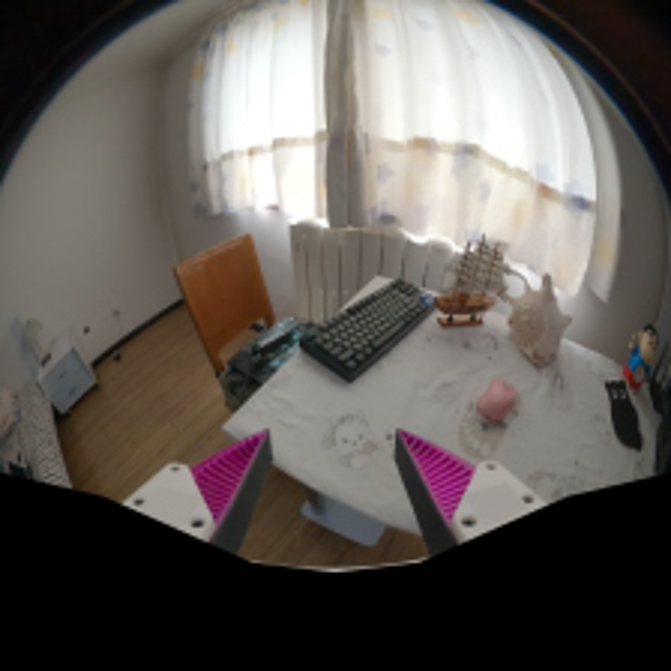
Camera-to-black keyboard @ (369,328) range in m?
Answer: 0.539
Report the point-to-point distance between the model ship @ (468,286) and the orange chair @ (223,292). Give it in m.
Answer: 0.769
How do the model ship @ (468,286) and the point at (148,360) compare, which is closer to the camera?
Answer: model ship @ (468,286)
Say the depth of the point at (289,543). Give it in m.
Answer: 0.816
